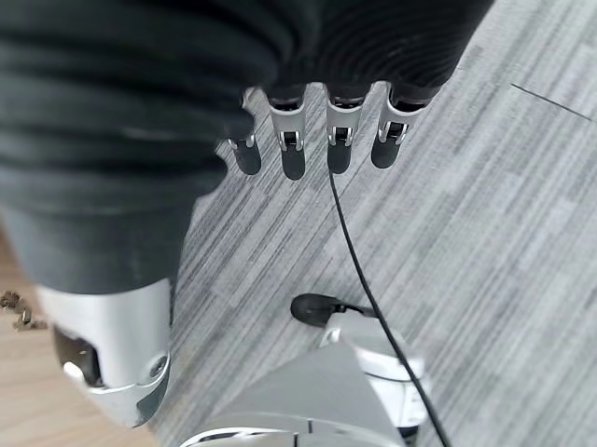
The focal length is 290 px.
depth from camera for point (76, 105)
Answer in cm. Approx. 4 centimetres
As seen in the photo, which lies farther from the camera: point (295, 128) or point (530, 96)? Point (530, 96)
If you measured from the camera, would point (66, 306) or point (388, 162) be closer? Point (66, 306)
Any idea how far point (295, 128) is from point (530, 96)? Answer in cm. Approx. 68 centimetres
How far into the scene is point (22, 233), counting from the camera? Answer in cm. Approx. 5 centimetres
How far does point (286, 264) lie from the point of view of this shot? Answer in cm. Approx. 65 centimetres
